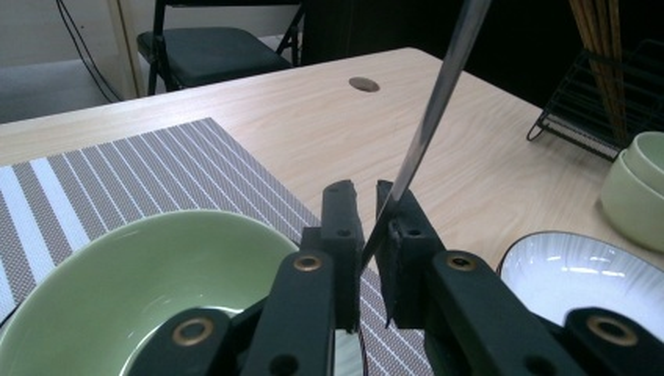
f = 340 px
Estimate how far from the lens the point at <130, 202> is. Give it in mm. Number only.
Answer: 272
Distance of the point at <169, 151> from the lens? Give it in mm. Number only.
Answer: 327
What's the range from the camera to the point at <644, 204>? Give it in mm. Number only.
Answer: 320
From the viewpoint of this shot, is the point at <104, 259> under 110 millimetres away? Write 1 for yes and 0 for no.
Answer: 0
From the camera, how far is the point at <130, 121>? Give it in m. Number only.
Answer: 0.349
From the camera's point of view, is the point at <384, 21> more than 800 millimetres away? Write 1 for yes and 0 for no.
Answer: 1
